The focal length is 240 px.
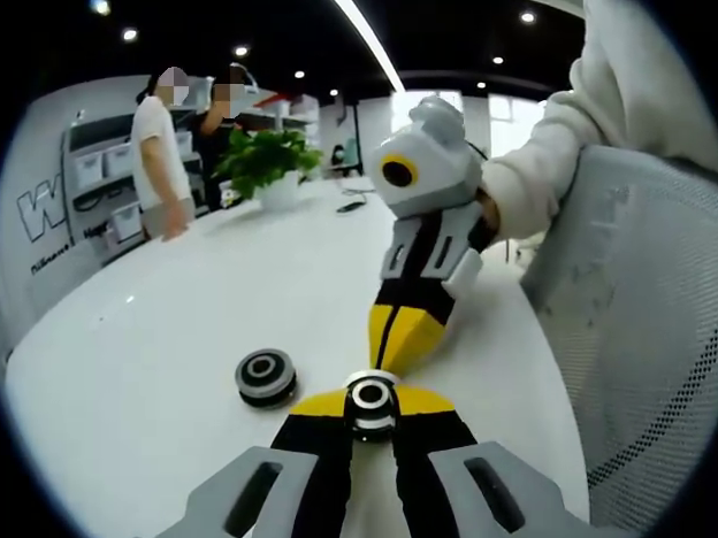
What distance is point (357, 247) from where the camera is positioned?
0.381m

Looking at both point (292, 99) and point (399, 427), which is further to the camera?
point (292, 99)

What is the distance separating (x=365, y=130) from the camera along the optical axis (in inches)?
179.60

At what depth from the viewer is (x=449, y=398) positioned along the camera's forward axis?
0.423 feet

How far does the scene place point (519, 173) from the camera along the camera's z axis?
19.2 centimetres

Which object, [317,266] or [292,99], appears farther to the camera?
[292,99]

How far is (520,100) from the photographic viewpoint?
3279 millimetres

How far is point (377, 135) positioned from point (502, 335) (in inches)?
205.46

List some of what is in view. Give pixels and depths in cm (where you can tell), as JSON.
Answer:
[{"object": "plant", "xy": [265, 160], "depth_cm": 64.9}, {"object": "grey mesh chair", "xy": [639, 341]}, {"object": "wheel", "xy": [371, 398]}]

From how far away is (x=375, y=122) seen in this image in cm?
446.7

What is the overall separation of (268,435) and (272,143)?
739mm

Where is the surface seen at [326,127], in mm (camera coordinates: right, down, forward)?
(-729, -3077, 4611)

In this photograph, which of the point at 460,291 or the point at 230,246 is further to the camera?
the point at 230,246

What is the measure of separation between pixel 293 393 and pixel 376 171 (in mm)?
165

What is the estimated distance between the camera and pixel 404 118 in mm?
4293

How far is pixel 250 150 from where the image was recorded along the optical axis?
0.603 meters

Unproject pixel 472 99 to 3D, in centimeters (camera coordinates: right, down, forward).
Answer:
(226.1, -350.0, 369.1)

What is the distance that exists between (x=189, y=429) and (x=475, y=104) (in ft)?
18.345
